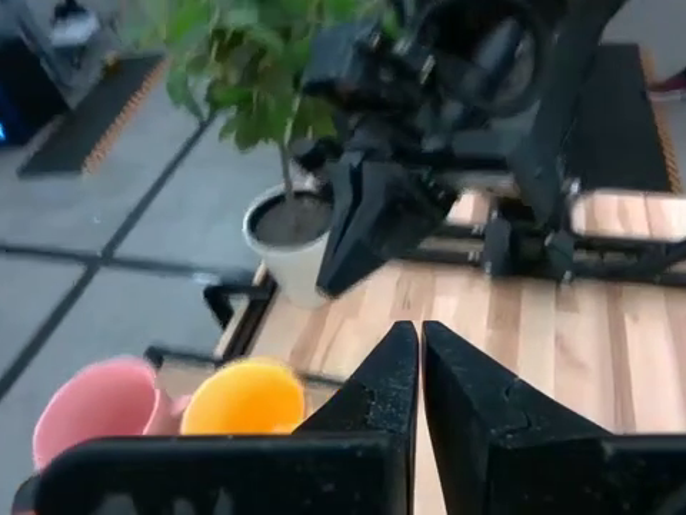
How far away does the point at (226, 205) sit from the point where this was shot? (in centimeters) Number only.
221.4
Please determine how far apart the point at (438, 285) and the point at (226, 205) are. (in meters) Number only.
1.698
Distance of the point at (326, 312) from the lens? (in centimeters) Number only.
69.4
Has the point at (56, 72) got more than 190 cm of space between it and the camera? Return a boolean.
true
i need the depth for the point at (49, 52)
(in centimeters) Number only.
324.5
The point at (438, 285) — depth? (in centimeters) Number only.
68.6
